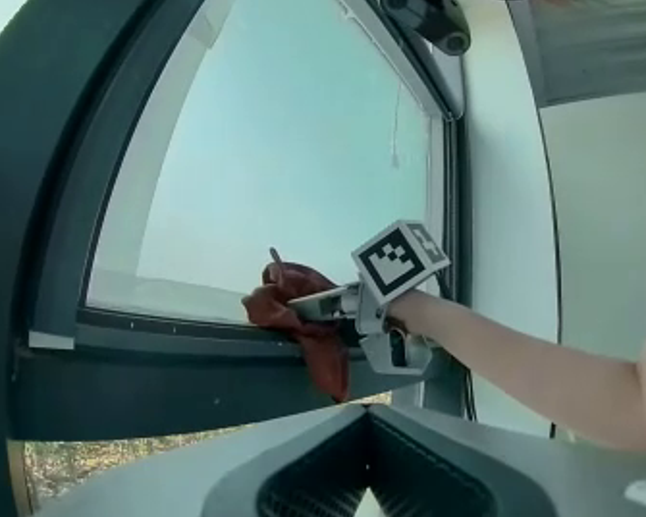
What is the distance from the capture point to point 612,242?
1.892ft

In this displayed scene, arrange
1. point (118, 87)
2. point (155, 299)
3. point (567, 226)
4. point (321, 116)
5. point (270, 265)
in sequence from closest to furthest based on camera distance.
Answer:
point (118, 87)
point (155, 299)
point (270, 265)
point (321, 116)
point (567, 226)

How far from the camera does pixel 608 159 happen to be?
60.4cm

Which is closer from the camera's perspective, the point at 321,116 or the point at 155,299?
the point at 155,299

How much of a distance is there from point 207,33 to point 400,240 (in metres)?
0.379

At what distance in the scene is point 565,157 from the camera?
0.688m

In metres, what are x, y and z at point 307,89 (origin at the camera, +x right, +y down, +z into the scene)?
(-0.032, -0.300, 0.481)

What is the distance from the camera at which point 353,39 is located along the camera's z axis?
594 mm

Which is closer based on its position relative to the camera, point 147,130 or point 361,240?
point 147,130

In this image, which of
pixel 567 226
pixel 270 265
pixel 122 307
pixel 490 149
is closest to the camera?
pixel 122 307

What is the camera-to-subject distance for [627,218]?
1.817 ft

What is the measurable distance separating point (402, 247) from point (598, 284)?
0.729 meters

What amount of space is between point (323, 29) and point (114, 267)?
0.576 metres

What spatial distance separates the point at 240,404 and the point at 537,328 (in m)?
0.778

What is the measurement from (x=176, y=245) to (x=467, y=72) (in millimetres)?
1211

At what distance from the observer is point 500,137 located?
0.839m

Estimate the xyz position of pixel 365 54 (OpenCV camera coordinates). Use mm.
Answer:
(94, -500, 627)

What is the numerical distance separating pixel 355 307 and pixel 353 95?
49.1cm

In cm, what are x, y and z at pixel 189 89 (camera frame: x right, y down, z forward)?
(-17.0, -21.0, 32.7)

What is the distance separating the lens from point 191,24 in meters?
0.315

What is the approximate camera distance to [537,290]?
0.691 meters

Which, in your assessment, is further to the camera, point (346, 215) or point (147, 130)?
point (346, 215)

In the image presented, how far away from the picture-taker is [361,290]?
30.1 cm
